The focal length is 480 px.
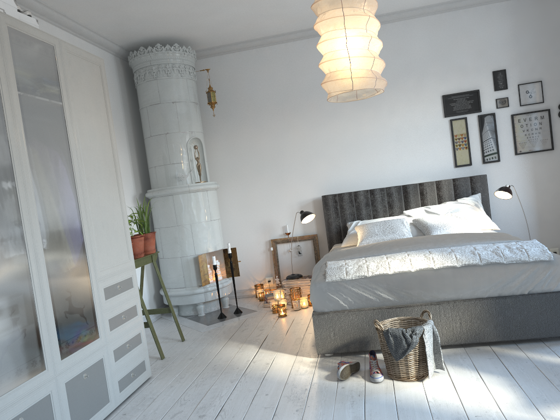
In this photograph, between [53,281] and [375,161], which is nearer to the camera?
[53,281]

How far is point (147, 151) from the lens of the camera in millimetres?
4990

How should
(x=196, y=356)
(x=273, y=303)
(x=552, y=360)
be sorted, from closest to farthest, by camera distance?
(x=552, y=360) → (x=196, y=356) → (x=273, y=303)

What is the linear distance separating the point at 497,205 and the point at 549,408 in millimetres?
3164

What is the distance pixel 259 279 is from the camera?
5550 millimetres

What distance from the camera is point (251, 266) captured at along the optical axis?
5.55m

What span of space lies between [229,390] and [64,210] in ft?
5.47

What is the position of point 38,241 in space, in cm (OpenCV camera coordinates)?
(-118, 11, 238)

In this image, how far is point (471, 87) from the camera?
16.4ft

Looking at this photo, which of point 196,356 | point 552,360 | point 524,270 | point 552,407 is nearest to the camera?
point 552,407

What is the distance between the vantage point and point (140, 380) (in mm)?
3183

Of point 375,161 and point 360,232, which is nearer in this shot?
point 360,232

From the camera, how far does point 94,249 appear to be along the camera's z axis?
2.85 meters

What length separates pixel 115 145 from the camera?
3241 mm

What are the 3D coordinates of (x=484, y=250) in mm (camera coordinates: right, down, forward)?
(1327, 206, 3143)

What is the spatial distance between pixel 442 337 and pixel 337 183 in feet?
8.31

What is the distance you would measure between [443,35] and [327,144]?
5.32ft

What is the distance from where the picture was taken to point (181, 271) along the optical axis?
4884 mm

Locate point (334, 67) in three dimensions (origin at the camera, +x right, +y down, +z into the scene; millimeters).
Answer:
(269, -747, 2393)

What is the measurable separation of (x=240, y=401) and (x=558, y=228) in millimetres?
3900

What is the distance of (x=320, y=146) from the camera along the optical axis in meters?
5.31

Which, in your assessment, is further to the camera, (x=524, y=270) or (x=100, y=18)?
(x=100, y=18)

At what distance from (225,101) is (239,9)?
1257 millimetres
